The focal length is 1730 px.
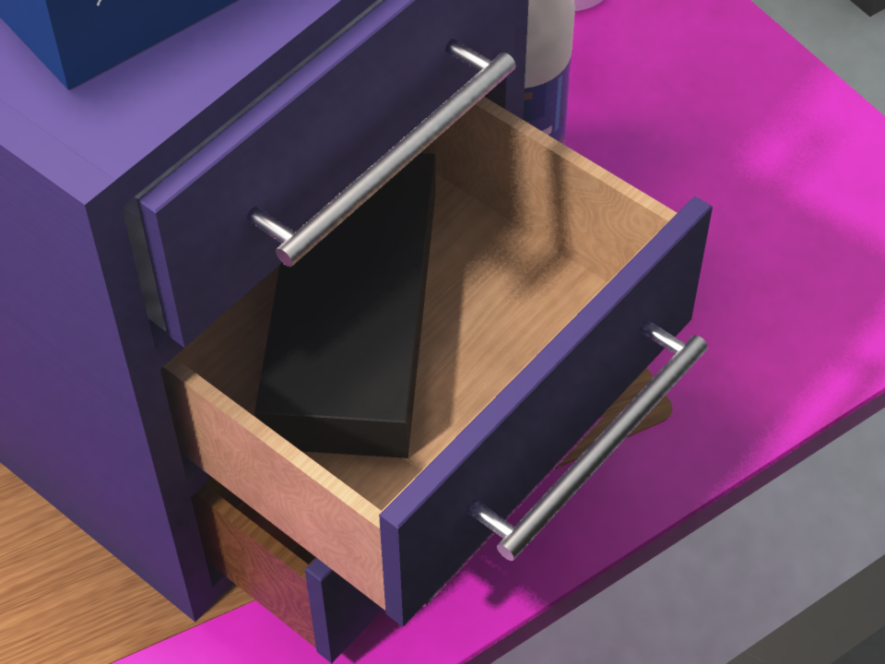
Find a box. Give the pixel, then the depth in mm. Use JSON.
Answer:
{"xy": [353, 326], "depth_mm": 960}

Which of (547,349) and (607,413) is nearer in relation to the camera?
(547,349)

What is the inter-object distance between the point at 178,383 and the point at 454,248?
8.73 inches

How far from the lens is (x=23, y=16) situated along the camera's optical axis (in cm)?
77.3

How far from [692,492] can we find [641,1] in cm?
45.4

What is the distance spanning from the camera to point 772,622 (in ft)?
6.34

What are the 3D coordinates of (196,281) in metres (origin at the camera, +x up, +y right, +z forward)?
(0.024, -0.117, 0.822)

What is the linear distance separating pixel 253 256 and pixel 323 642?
265 millimetres

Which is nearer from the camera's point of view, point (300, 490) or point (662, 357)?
point (300, 490)

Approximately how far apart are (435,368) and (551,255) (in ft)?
0.35

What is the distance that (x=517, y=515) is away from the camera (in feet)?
3.61

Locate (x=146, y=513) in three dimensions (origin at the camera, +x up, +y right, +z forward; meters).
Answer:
(-0.102, -0.167, 0.976)

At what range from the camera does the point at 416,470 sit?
949 millimetres

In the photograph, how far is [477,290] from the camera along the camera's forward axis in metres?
1.02

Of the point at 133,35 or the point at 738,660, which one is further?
the point at 133,35

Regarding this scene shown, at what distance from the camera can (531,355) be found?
99.4 cm

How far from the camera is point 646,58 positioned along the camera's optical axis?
1.34 metres

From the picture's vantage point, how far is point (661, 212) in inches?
37.37
